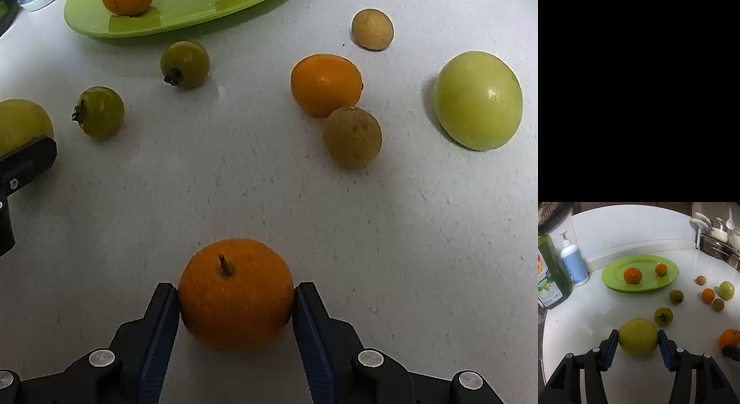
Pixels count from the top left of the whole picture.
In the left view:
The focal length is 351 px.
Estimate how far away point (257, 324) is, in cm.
10.3
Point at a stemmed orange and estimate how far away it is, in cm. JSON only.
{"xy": [236, 290], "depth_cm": 10.3}
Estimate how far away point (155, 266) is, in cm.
15.0
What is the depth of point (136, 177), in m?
0.174
